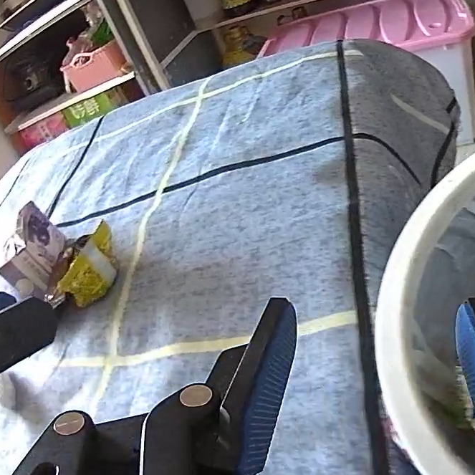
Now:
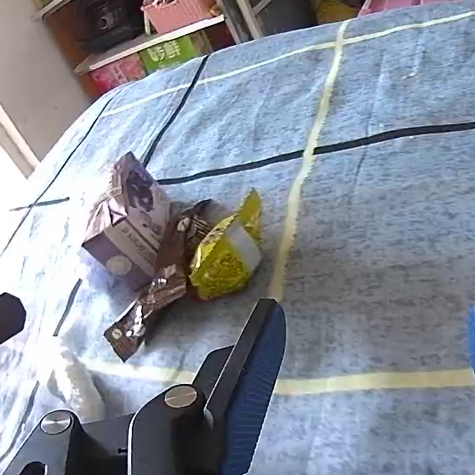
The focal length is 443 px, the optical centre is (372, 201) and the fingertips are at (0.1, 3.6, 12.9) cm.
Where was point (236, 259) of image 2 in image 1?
[94, 272]
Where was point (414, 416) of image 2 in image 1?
[196, 371]
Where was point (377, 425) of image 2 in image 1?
[173, 379]
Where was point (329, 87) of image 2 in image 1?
[184, 137]
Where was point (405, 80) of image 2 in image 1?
[237, 126]
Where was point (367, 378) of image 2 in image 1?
[170, 348]
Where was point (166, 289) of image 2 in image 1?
[53, 300]
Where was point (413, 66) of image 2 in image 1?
[246, 112]
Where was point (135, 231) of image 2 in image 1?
[32, 259]
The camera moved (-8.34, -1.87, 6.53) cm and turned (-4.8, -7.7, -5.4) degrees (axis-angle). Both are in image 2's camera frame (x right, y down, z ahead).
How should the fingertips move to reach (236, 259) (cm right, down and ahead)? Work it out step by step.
Same point in image 1: (94, 272)
Lens distortion: too large to triangulate
Depth ≈ 20.2 cm
Right of the camera ≈ -6.5 cm
Down from the camera ≈ 2.7 cm
From the fingertips = (right, down, depth) - fingertips = (-6.5, 2.7, 20.2) - (0.1, 3.6, 12.9) = (-6.6, -0.9, 7.3) cm
Between the fingers? no
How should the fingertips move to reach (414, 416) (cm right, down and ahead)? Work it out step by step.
Same point in image 1: (196, 371)
Lens distortion: too large to triangulate
Depth ≈ 14.9 cm
Right of the camera ≈ 1.6 cm
Down from the camera ≈ 7.9 cm
From the fingertips = (right, down, depth) - fingertips = (1.6, 7.9, 14.9) - (0.1, 3.6, 12.9) = (1.5, 4.3, 2.0) cm
Between the fingers? no
